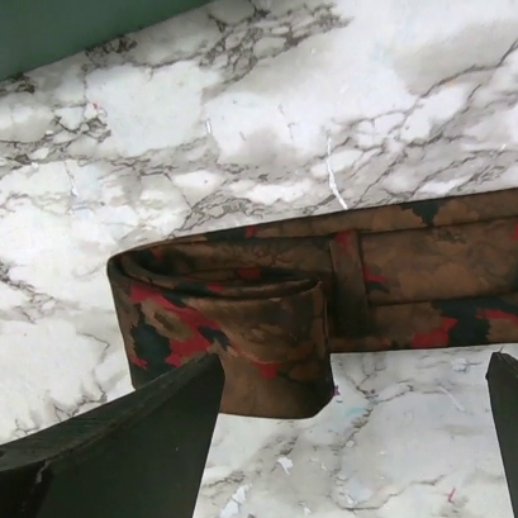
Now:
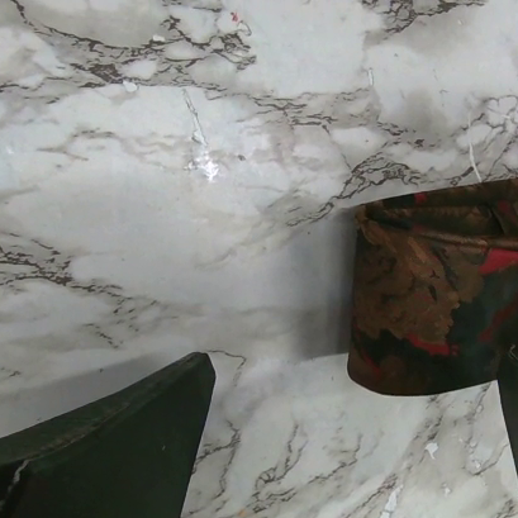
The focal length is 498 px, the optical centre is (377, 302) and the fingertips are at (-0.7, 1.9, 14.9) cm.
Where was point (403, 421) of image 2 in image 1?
[250, 427]
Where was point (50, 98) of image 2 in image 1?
out of view
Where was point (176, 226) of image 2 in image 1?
[63, 251]
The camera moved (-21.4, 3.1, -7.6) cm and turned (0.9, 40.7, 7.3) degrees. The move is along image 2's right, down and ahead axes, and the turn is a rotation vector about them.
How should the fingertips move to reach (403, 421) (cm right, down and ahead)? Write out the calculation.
Match in image 1: (250, 427)
Lens distortion: small
With the camera's turn undone = (250, 427) rotated by (-0.9, -40.7, -7.3) degrees = (-296, 580)
Parallax in x = -296 - 403 = -699 px
Pixels from centre = -296 - 377 = -673 px
Depth = (focal length × move right - pixels from centre × move ahead) / parallax = (498 × (-21.4) - (-673) × (-7.6)) / (-699) = (-10657.2 - 5114.8) / (-699) = -15772 / (-699) = 22.6 cm
Right of the camera = (x - centre x) × depth / focal length = (403 - 377) × 22.6 / 498 = 1.2 cm
Down from the camera = (y - centre y) × depth / focal length = (421 - 302) × 22.6 / 498 = 5.4 cm
Offset = (right, down, depth) - fingertips = (1.2, 5.4, 22.6) - (-0.7, 1.9, 14.9) = (1.9, 3.5, 7.7) cm
If I closed now, would that point be between the fingertips? no
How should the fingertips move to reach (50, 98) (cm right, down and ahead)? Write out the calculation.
Match in image 1: out of view, so can't triangulate
Depth by eye ≈ 13.5 cm
Right of the camera ≈ -9.0 cm
Down from the camera ≈ -5.6 cm
Offset = (right, down, depth) - fingertips = (-9.0, -5.6, 13.5) - (-0.7, 1.9, 14.9) = (-8.3, -7.5, -1.4) cm
If I closed now, would that point be between the fingertips? no
